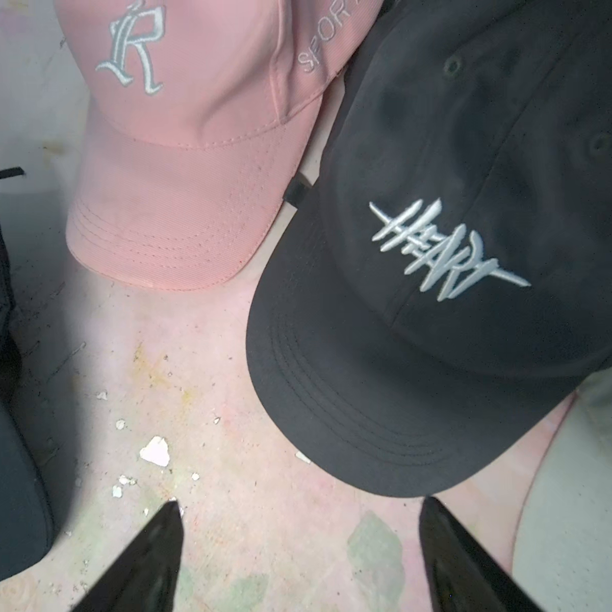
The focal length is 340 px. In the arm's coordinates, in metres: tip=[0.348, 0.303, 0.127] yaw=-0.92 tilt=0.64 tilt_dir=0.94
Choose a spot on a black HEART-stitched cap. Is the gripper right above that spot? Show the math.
Black HEART-stitched cap: pixel (459, 265)
Going straight down, the gripper lands at: (330, 442)
Error right in the picture ~ 0.063 m
Error up in the picture ~ 0.081 m
Picture right, in the arm's axes = (cos(yaw), sin(yaw)) = (cos(-0.92), sin(-0.92)) = (0.606, -0.796)
Picture up, in the arm's axes = (-sin(yaw), cos(yaw)) = (0.796, 0.606)
Move = error right * picture right + error up * picture up = 0.063 * (0.606, -0.796) + 0.081 * (0.796, 0.606) = (0.103, -0.001) m
Goal = tip + move = (0.348, 0.303) + (0.103, -0.001) = (0.451, 0.302) m
Distance to move = sqrt(0.103**2 + (-0.001)**2) = 0.103 m
Lined up (within 0.02 m)? 0.103 >= 0.02, so no
